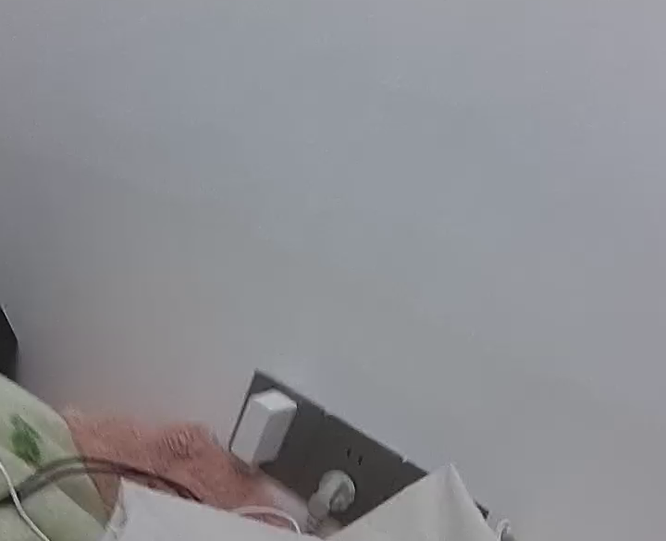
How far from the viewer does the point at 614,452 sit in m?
0.471

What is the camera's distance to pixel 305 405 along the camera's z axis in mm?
600

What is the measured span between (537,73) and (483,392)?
25.8 cm

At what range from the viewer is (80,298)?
78.6cm

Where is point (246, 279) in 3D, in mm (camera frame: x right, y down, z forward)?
(-82, 8, 655)

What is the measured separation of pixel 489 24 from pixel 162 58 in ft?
1.204

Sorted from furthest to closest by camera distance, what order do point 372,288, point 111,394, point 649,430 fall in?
1. point 111,394
2. point 372,288
3. point 649,430

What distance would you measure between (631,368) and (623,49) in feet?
0.796

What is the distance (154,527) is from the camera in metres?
0.383

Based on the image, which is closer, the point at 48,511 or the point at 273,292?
the point at 48,511

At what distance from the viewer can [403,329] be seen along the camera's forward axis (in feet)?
1.866

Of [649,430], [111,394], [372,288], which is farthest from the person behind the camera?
[111,394]

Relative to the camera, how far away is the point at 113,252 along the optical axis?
756 mm

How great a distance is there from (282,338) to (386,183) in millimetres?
171

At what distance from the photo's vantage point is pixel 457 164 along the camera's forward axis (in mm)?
554

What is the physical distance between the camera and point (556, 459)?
493 millimetres

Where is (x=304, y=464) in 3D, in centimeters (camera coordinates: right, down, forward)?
(-2.4, 16.8, 58.5)

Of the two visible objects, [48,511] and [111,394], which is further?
[111,394]

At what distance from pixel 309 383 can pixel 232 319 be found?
106 mm

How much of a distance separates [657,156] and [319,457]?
1.221 ft

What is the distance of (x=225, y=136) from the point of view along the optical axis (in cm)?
67.9

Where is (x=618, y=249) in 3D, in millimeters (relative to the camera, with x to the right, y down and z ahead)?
(211, -23, 484)

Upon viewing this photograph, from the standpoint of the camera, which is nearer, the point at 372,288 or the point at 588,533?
the point at 588,533
